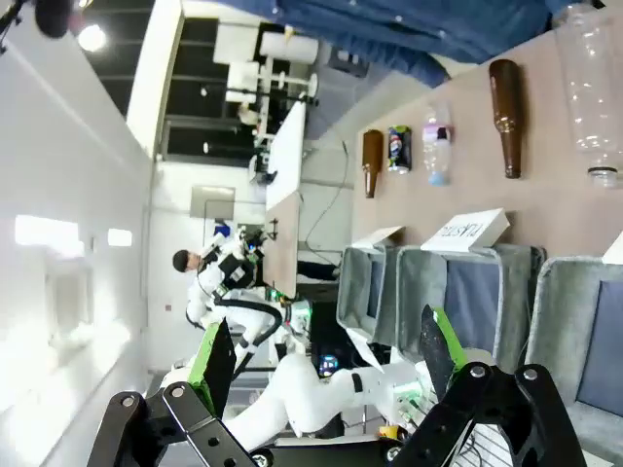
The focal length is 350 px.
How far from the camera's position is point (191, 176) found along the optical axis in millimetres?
5848

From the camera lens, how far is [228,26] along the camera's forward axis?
5.67 metres

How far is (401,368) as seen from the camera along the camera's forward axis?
95.6 cm

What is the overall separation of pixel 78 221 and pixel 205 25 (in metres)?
5.19

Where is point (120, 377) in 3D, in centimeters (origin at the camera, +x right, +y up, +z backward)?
(-228.1, -164.4, -358.5)

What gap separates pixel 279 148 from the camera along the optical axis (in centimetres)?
265.7

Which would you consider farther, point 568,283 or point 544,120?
point 544,120

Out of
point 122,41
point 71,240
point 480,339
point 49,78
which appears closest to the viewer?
point 480,339

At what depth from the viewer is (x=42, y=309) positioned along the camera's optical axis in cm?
197.1

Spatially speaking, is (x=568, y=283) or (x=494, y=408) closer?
(x=494, y=408)

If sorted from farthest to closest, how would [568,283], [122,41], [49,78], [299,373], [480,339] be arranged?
[122,41] > [49,78] > [299,373] > [480,339] > [568,283]

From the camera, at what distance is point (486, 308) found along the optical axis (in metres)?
0.55

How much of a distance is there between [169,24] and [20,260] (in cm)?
557.2

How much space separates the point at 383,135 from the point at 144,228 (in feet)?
16.92

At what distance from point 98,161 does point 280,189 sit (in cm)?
207.6

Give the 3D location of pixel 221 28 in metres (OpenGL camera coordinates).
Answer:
(-1.679, 3.931, -5.652)

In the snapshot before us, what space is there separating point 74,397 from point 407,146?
306.6cm

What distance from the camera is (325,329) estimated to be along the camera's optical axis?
199.2cm

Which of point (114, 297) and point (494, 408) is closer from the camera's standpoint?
point (494, 408)

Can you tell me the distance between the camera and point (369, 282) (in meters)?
0.99

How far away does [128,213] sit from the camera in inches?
168.76

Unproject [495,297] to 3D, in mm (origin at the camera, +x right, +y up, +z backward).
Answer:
(302, -94, -524)

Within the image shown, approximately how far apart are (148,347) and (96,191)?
3196 mm
